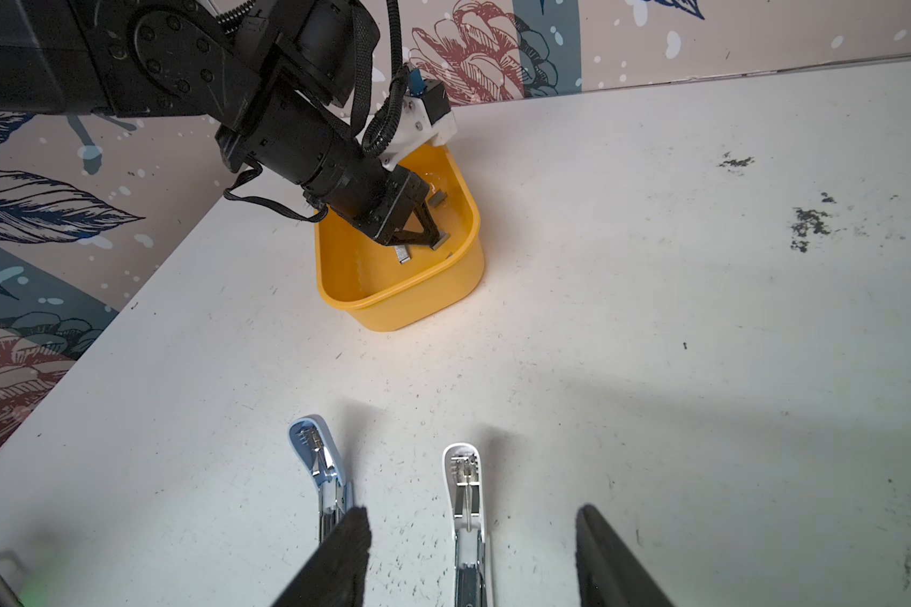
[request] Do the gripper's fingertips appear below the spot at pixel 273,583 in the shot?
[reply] no
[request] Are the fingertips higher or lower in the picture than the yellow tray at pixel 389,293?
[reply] lower
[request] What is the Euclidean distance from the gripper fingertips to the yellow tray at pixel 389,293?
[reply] 23.2 cm
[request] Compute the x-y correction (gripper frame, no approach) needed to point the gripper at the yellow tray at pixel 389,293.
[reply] 6.6 cm to the left / 3.4 cm down
